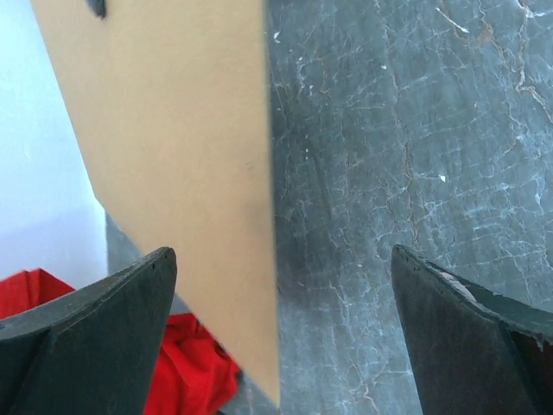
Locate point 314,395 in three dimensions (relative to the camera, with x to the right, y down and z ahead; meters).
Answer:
(0.039, 0.195, 0.384)

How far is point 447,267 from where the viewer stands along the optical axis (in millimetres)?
292

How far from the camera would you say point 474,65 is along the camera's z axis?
0.270 metres

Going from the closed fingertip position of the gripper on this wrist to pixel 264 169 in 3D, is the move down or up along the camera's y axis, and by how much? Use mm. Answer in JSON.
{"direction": "up", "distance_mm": 37}

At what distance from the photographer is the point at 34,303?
1.032 feet

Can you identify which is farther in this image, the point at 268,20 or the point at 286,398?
the point at 286,398

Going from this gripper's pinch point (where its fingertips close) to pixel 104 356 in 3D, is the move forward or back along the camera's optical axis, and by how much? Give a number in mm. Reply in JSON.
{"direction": "back", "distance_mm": 58}

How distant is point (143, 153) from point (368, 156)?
7.44 inches

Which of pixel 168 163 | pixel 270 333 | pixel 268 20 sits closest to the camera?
pixel 270 333

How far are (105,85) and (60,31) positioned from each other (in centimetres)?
10.0

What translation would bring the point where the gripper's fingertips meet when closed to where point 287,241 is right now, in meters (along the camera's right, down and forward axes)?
(0.009, 0.017, 0.242)

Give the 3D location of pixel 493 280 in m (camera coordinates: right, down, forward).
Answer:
(0.162, 0.054, 0.272)

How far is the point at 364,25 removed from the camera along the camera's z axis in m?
0.321

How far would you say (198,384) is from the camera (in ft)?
1.390

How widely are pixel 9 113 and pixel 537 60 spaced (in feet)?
2.109

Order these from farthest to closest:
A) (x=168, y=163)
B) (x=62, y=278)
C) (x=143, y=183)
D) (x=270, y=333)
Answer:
(x=62, y=278), (x=143, y=183), (x=168, y=163), (x=270, y=333)

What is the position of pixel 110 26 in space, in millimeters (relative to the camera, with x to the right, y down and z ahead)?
(-114, -124, 257)

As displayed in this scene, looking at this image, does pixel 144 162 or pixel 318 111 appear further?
pixel 318 111

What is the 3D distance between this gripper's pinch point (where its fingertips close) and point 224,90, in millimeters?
83

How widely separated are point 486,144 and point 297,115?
0.174 meters

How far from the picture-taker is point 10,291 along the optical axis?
312mm

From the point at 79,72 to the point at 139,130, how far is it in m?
0.129

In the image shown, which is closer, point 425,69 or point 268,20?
point 425,69

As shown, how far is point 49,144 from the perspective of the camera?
592 millimetres

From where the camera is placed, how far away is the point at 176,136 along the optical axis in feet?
0.773

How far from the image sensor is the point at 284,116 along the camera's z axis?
15.03 inches

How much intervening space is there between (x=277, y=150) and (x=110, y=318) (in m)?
0.313
